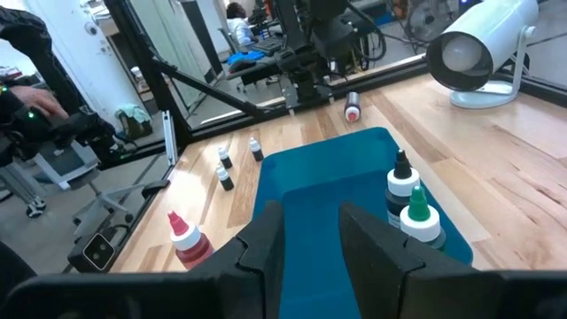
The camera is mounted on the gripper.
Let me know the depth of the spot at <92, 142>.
~803 millimetres
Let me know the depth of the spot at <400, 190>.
~255 millimetres
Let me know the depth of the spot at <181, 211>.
~517 millimetres
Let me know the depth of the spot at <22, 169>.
~2190 millimetres
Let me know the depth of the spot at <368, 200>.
~394 millimetres
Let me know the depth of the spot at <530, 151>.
~378 millimetres
